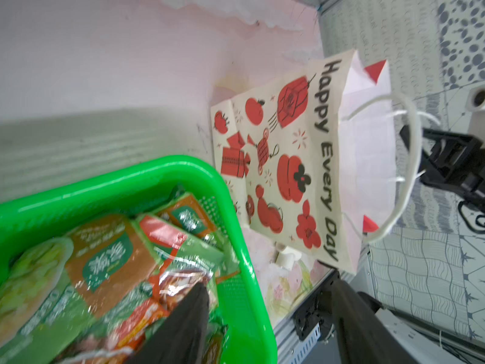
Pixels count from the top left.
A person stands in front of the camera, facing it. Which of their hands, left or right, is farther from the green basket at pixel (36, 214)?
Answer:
Left.
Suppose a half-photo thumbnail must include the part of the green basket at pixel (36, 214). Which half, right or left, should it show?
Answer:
Left.
